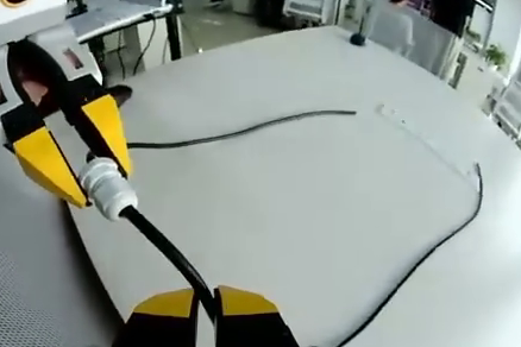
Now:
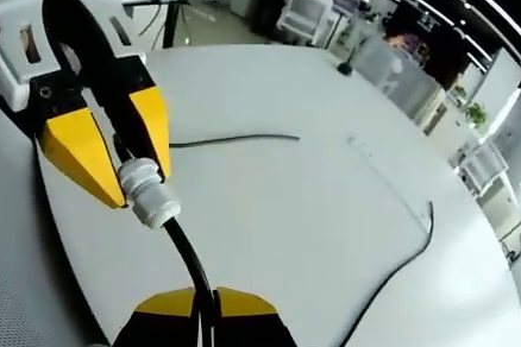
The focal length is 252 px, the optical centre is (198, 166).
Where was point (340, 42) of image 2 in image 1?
[348, 15]
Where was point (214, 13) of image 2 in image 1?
[218, 17]
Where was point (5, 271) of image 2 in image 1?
[39, 304]
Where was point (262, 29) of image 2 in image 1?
[269, 20]
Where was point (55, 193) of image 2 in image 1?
[81, 222]
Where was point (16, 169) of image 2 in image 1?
[41, 206]
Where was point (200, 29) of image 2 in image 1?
[206, 34]
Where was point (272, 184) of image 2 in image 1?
[304, 172]
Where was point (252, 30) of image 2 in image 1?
[260, 24]
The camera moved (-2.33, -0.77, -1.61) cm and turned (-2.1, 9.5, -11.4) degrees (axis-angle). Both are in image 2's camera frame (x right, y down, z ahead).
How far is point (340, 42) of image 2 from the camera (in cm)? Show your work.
Match in image 1: (348, 15)
Lens distortion: too large to triangulate
Depth by eye ≈ 398.6 cm
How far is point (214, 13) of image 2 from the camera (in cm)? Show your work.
Match in image 1: (218, 17)
Lens distortion: too large to triangulate
Depth by eye ≈ 335.1 cm
